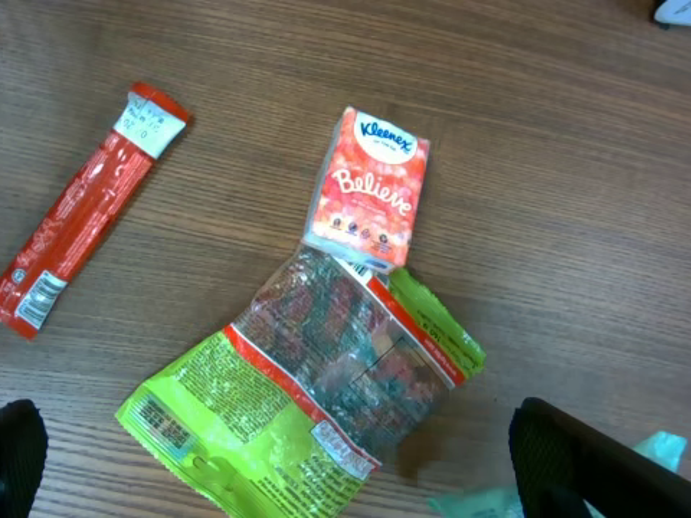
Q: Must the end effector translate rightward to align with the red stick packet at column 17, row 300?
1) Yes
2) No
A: 2
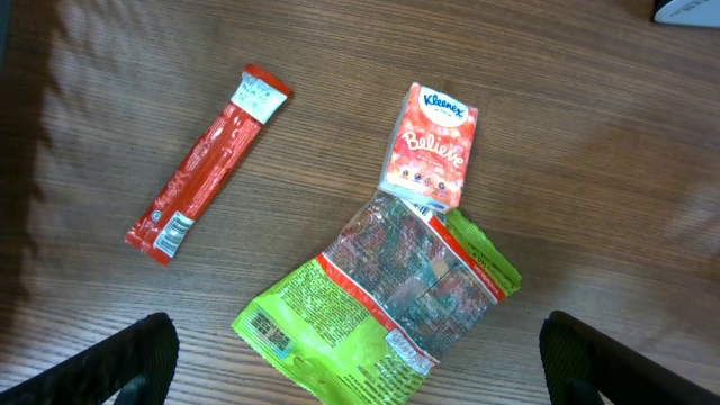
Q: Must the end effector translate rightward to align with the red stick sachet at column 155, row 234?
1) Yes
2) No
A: 2
